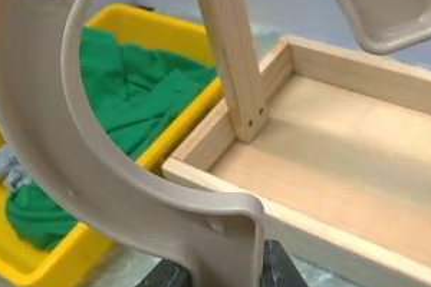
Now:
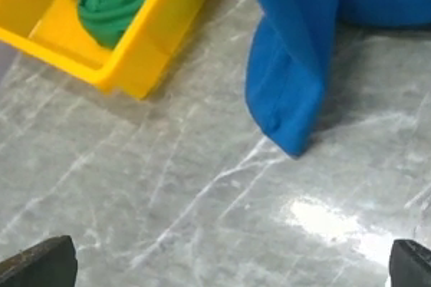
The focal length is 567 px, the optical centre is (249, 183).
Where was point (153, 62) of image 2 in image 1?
[76, 269]
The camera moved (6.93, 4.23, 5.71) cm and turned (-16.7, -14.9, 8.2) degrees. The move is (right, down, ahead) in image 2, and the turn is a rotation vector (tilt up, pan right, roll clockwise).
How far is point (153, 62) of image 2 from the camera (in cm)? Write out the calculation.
Same point in image 1: (76, 269)
Lens distortion: small
With the camera's turn undone = (76, 269) rotated by (16.7, 14.9, -8.2) degrees = (231, 114)
Shift in x = 231 - 153 = 78 px
Pixels from centre = 231 - 249 = -18 px
Depth = (focal length * move right - pixels from centre * move ahead) / shift = (567 * 6.93 - (-18) * 5.71) / 78 = (3929.31 - (-102.78)) / 78 = 4032.09 / 78 = 51.7 cm
